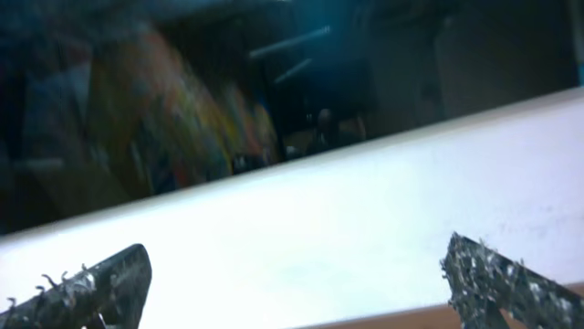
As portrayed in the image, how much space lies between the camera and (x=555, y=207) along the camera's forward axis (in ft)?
1.93

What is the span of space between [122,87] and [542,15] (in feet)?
3.52

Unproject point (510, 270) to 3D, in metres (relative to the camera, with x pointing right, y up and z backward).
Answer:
(0.053, -0.026, -0.070)

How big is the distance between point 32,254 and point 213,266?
512 millimetres

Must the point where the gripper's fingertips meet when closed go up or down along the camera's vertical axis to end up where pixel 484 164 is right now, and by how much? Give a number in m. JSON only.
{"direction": "up", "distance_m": 0.031}

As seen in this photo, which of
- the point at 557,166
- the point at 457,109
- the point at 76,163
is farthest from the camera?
the point at 76,163

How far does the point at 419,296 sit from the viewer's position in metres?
0.64

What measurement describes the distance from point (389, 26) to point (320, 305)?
68.4 cm

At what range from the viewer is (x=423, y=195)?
2.050ft

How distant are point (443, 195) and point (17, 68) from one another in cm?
124.7

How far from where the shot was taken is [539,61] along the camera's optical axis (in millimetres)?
666

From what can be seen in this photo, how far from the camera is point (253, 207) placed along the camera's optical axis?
681 millimetres

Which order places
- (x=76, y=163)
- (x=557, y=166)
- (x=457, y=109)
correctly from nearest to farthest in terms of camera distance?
(x=557, y=166) → (x=457, y=109) → (x=76, y=163)

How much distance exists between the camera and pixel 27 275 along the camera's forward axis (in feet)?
2.59

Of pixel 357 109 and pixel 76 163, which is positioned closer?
pixel 357 109

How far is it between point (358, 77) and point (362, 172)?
256mm

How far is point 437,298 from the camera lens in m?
0.63

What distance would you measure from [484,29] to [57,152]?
1.21 metres

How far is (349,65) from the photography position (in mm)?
745

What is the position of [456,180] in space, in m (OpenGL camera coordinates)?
(0.349, -0.036, -0.614)

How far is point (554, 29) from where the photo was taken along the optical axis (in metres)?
0.66

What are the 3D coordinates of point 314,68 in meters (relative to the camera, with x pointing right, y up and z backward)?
(0.064, 0.244, -0.760)

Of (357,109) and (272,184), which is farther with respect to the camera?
(357,109)

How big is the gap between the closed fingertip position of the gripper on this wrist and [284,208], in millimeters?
580

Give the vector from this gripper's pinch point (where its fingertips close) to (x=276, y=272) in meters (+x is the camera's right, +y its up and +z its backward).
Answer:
(-0.028, -0.217, -0.588)

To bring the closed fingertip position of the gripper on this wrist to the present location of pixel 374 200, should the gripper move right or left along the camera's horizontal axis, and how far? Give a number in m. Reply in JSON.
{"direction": "right", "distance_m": 0.184}
